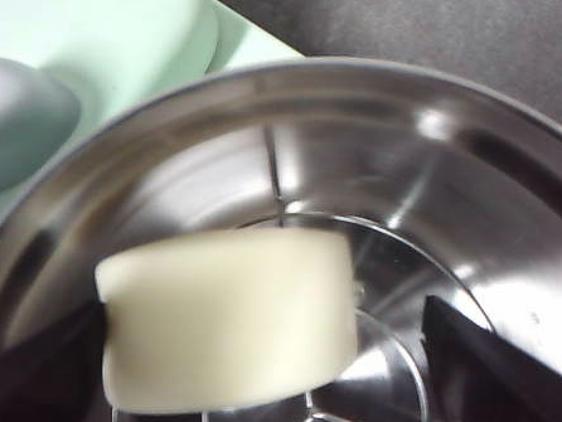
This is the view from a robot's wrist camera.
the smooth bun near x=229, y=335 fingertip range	11 mm
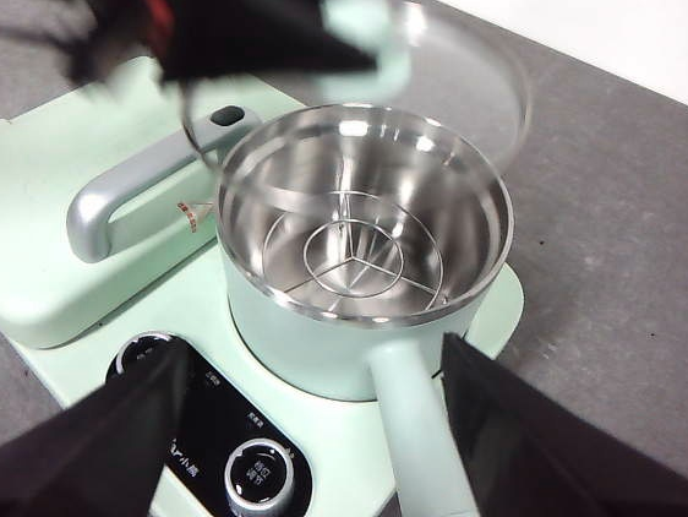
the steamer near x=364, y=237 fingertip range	222 mm
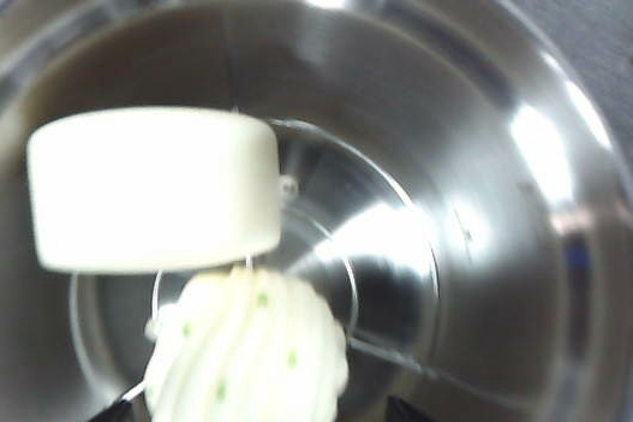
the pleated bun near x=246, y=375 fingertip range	10 mm
